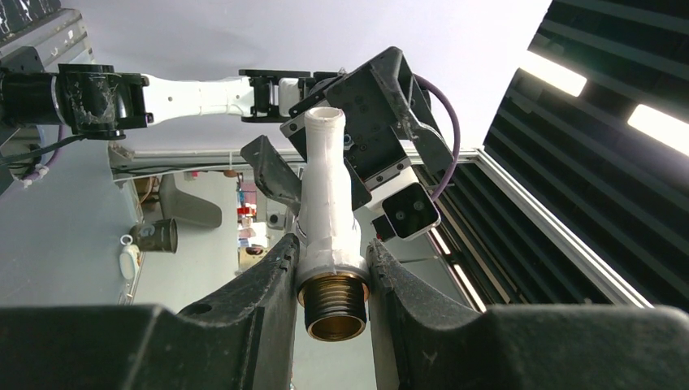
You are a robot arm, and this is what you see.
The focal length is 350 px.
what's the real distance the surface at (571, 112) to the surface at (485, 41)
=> approx. 239.8cm
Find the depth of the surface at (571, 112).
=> approx. 268.4cm
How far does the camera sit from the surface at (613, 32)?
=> approx. 236.6cm
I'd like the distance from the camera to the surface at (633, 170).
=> approx. 225.2cm
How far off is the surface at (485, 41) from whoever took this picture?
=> approx. 80.8cm
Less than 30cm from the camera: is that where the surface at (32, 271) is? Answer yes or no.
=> no
